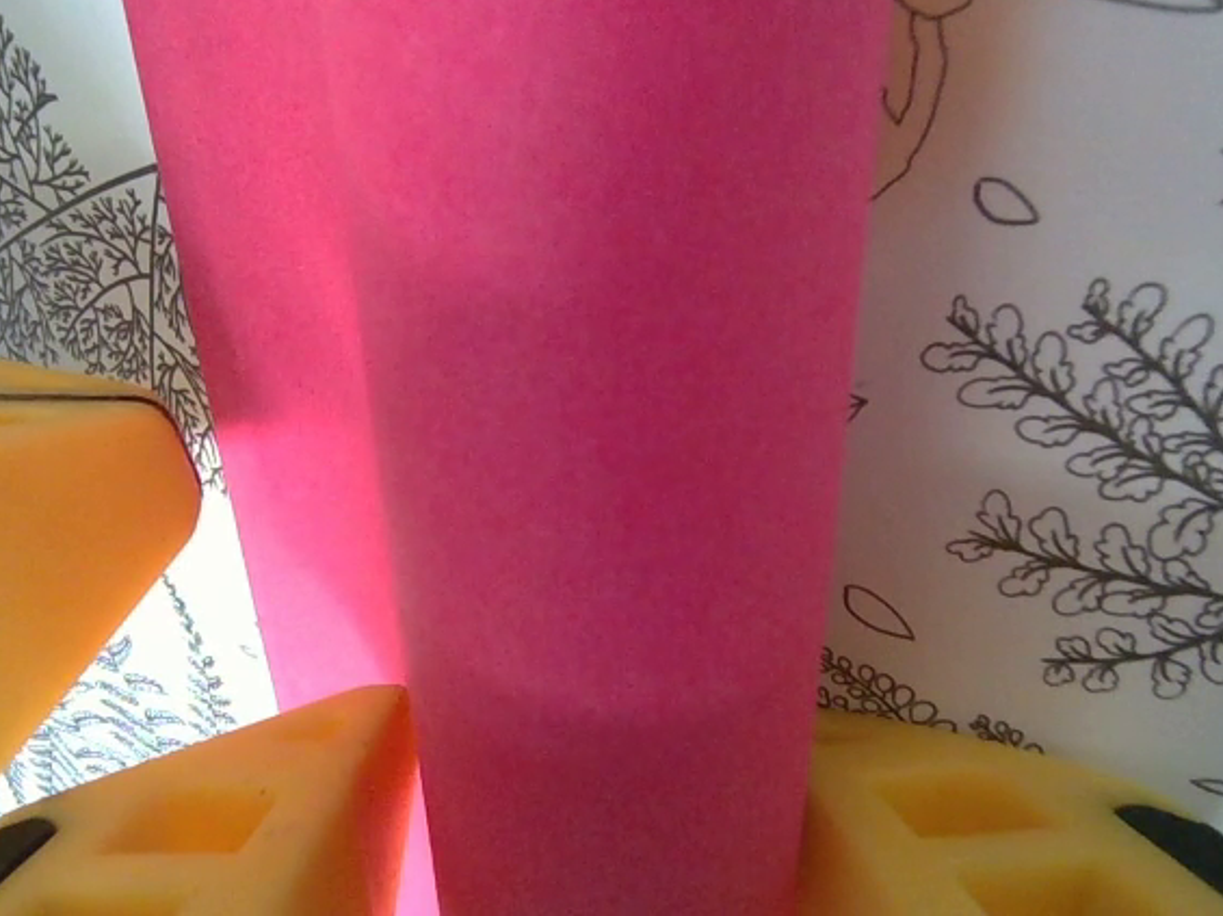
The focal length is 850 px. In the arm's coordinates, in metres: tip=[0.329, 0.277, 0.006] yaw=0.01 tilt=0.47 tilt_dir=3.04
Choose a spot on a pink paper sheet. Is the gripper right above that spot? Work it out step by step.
Pink paper sheet: at (561, 113)
Going straight down, the gripper lands at: (582, 717)
Error right in the picture ≈ 0.010 m (measured parallel to the ground, though from here the point appears left of the landing spot)
Error up in the picture ≈ 0.065 m
Picture right, in the arm's axes = (cos(yaw), sin(yaw)) = (cos(0.01), sin(0.01)) = (1.000, 0.010)
Picture up, in the arm's axes = (-sin(yaw), cos(yaw)) = (-0.010, 1.000)
Move = error right × picture right + error up × picture up = 0.010 × (1.000, 0.010) + 0.065 × (-0.010, 1.000) = (0.009, 0.065) m
Target = tip + move = (0.329, 0.277) + (0.009, 0.065) = (0.338, 0.342) m
Length of the move = √(0.009² + 0.065²) = 0.066 m
Lined up (within 0.02 m)? 0.066 ≥ 0.02, so no
